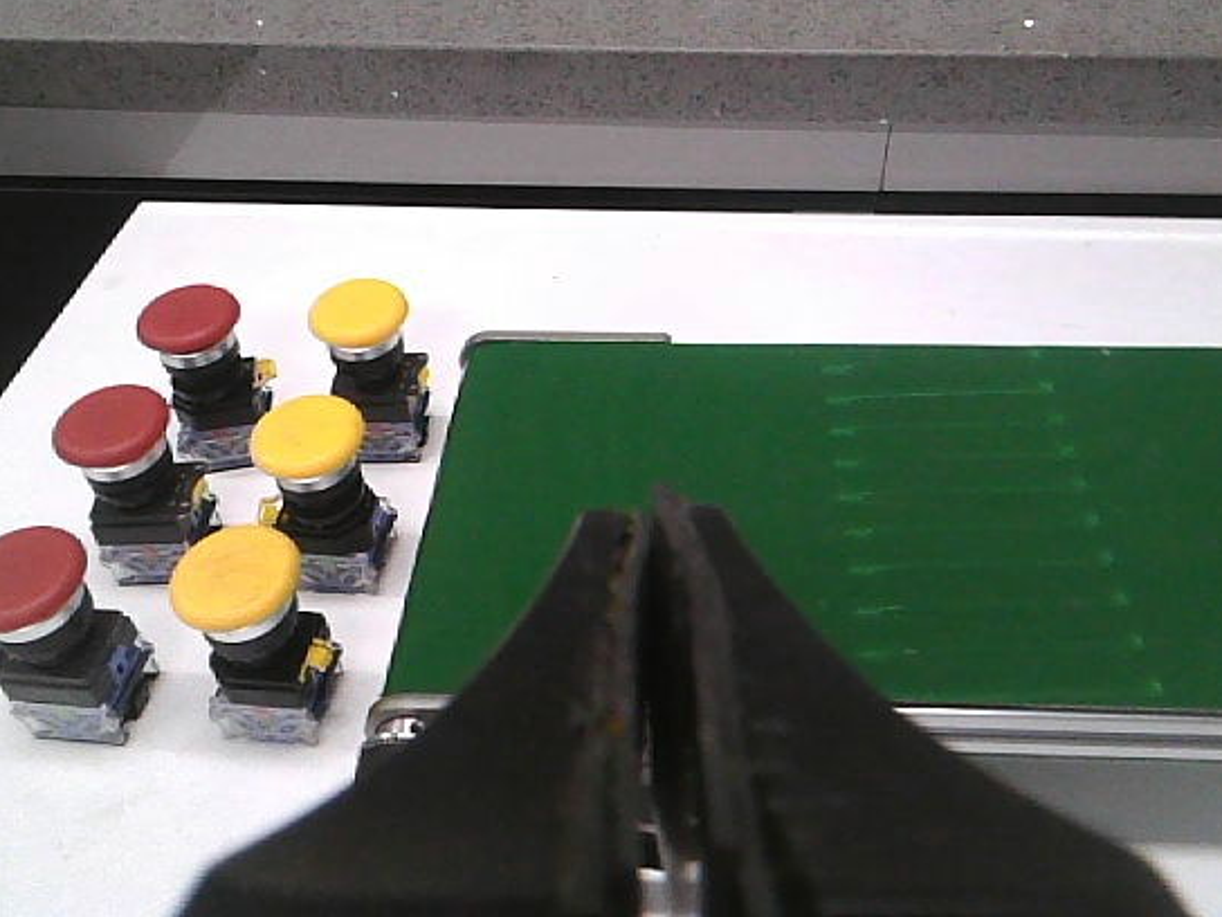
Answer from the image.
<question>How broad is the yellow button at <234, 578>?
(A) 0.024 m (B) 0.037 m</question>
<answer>(B)</answer>
